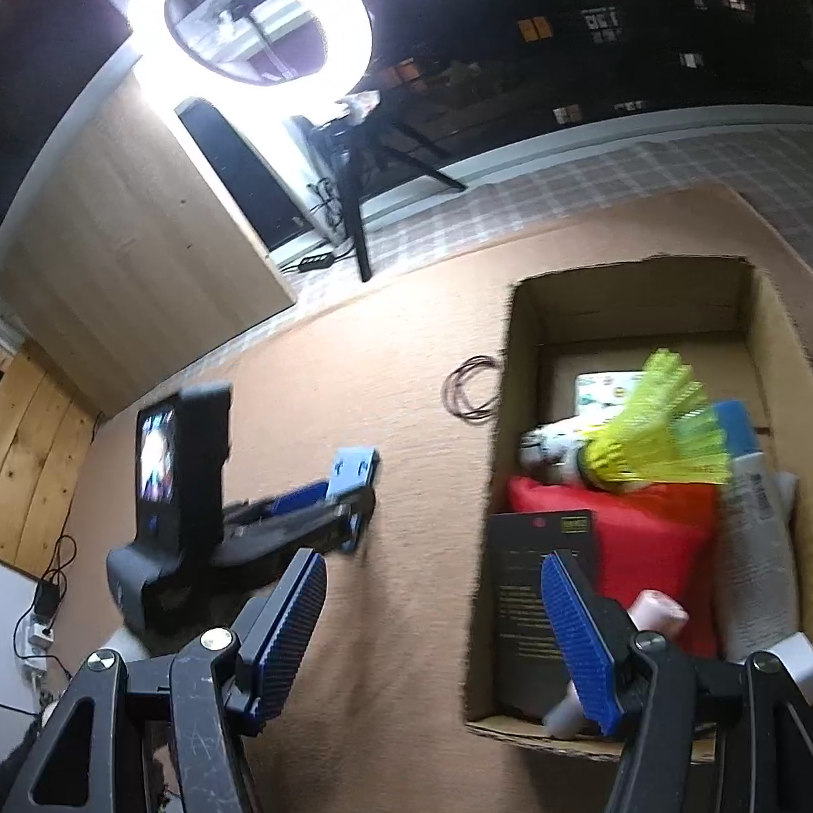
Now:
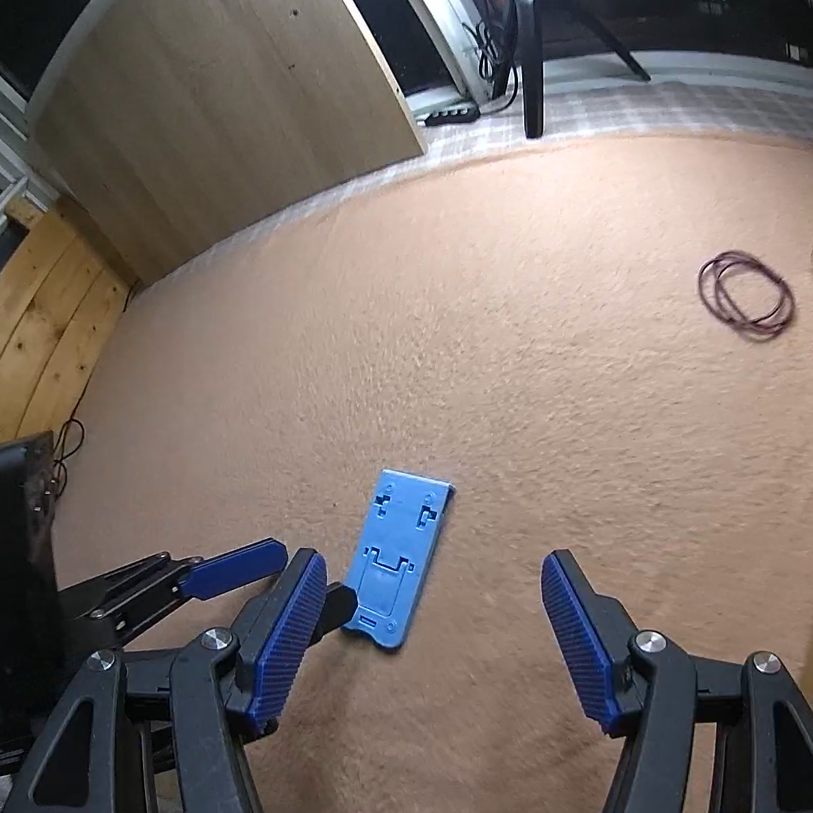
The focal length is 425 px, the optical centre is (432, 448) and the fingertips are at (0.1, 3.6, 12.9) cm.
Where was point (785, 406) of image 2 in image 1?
[489, 466]
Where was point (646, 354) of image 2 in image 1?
[404, 452]
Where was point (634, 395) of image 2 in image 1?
[394, 480]
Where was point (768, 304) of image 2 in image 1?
[491, 393]
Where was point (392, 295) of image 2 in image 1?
[269, 431]
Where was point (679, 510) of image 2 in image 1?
[416, 545]
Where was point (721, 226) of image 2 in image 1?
[474, 335]
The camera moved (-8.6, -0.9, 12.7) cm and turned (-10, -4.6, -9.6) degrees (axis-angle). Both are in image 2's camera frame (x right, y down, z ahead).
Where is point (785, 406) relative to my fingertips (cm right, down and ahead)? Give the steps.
Match in image 1: (489, 466)
Lens distortion: too large to triangulate
Depth by eye: about 12.9 cm
Right of the camera: about 14.6 cm
Down from the camera: about -1.7 cm
Offset = (right, down, depth) - fingertips = (14.6, -1.7, 12.9) - (0.1, 3.6, 12.9) = (14.5, -5.3, 0.0) cm
If I closed now, would that point be between the fingertips? no
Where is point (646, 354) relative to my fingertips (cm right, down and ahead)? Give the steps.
Match in image 1: (404, 452)
Lens distortion: too large to triangulate
Depth by eye: about 16.6 cm
Right of the camera: about 9.4 cm
Down from the camera: about -4.1 cm
Offset = (right, down, depth) - fingertips = (9.4, -4.1, 16.6) - (0.1, 3.6, 12.9) = (9.3, -7.7, 3.7) cm
If I closed now, would that point be between the fingertips? no
